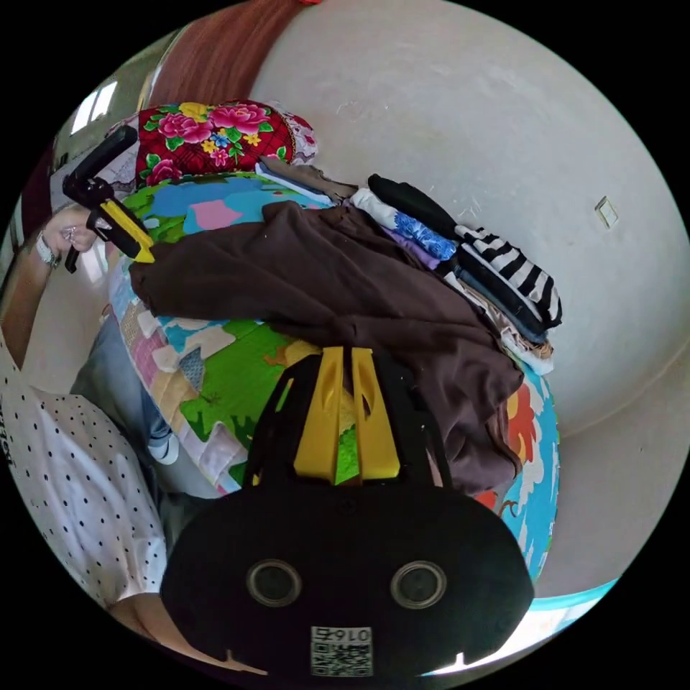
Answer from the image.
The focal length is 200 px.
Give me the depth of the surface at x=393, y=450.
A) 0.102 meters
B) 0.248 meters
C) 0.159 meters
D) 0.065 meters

D

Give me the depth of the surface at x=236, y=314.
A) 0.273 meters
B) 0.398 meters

A

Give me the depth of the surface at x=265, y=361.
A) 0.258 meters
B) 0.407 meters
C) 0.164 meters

A

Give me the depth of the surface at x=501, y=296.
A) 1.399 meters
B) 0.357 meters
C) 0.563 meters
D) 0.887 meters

C

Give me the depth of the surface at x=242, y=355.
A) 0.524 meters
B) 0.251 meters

B

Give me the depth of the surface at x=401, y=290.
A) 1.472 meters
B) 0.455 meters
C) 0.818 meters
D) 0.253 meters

B

